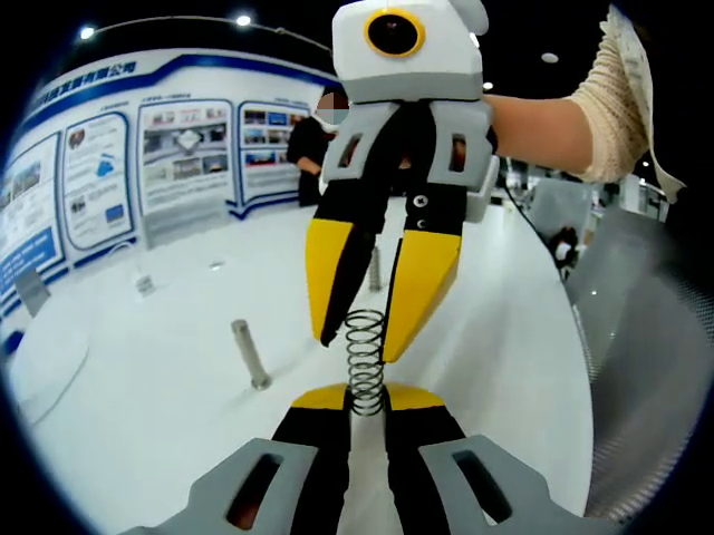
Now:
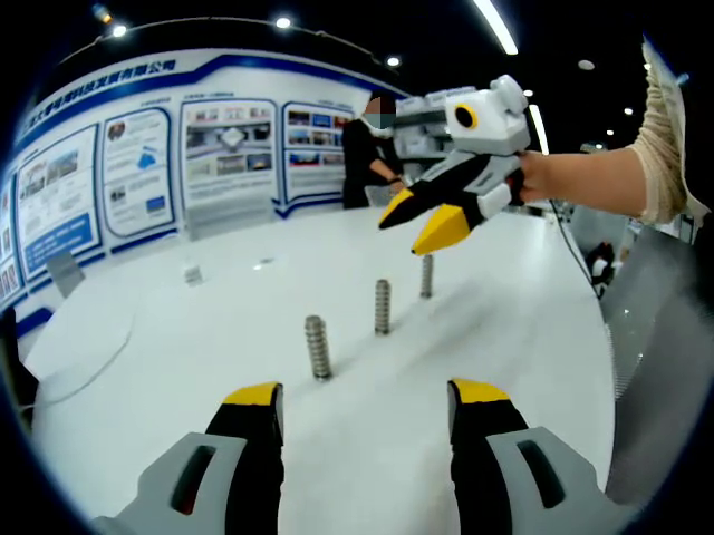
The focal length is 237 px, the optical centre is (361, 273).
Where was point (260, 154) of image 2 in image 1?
[216, 156]
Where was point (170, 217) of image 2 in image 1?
[129, 226]
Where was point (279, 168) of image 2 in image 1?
[235, 169]
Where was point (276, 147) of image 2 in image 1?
[231, 148]
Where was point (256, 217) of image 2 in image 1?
[212, 221]
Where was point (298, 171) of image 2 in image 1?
[254, 171]
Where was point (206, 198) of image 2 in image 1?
[164, 204]
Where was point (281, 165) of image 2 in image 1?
[237, 166]
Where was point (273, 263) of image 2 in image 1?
[224, 267]
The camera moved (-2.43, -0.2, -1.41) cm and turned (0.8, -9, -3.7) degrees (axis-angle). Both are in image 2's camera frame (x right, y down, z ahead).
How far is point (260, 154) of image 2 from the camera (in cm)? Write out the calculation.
In image 1: (216, 156)
Lens distortion: too large to triangulate
Depth ≈ 184.9 cm
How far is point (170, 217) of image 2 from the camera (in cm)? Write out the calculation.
In image 1: (129, 226)
Lens distortion: too large to triangulate
Depth ≈ 143.7 cm
